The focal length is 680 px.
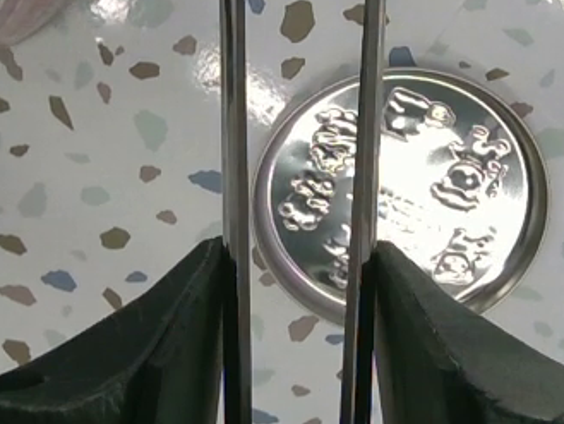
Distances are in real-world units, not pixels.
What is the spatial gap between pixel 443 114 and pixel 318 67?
61 millimetres

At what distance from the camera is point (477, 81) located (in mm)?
296

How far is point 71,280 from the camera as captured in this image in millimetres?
363

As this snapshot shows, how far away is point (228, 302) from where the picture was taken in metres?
0.14

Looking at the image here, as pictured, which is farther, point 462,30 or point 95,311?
point 95,311

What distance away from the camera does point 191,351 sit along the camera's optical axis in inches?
3.98

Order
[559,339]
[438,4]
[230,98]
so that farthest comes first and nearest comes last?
[559,339] > [230,98] > [438,4]

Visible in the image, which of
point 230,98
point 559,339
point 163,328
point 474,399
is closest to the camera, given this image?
point 474,399

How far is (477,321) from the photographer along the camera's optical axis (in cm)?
9.8

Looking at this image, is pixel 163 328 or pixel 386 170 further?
pixel 386 170

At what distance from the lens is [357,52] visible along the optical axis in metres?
0.30

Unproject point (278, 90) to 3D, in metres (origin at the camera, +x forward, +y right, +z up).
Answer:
(0.307, -0.002, 0.056)

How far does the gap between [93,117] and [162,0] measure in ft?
0.22

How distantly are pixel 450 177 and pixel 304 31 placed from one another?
0.316 feet

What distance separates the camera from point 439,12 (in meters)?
0.29

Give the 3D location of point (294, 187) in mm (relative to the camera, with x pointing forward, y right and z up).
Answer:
(326, 6, 12)

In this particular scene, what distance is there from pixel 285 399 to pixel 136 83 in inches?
7.54

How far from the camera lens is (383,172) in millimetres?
319

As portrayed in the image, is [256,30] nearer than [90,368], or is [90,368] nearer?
[90,368]

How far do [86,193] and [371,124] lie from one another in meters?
0.14

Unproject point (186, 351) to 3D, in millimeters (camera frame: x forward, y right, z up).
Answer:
(98, -14, -20)

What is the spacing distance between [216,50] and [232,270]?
181 mm

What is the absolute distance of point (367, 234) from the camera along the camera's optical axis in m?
0.33
